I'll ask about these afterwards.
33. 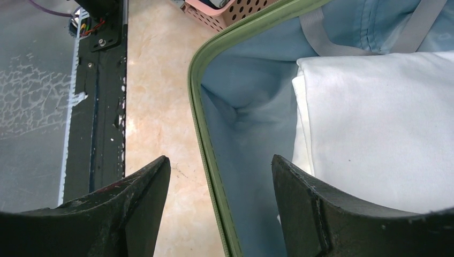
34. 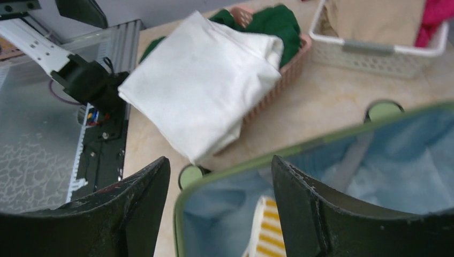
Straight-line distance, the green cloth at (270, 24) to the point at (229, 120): 22.6 cm.
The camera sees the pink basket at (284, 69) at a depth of 41.3 cm.
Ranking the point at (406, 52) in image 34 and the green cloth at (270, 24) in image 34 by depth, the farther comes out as the green cloth at (270, 24) in image 34.
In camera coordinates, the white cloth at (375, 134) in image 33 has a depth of 19.9 cm.
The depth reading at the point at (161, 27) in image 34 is 68.0 cm.
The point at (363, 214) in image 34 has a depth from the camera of 6.0 cm.
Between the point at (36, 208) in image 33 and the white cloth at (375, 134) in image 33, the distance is 50.9 cm.
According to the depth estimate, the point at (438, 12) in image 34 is 37.9 cm from the camera.
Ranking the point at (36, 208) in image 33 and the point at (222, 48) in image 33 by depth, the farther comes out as the point at (36, 208) in image 33.
